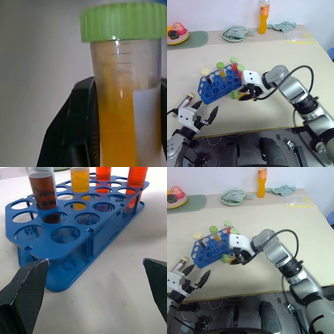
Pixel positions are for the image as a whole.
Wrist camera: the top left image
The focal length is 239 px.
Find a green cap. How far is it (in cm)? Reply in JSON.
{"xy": [125, 20], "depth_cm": 7.5}
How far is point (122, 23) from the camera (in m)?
0.07
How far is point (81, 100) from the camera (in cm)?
7.9
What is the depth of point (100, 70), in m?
0.09
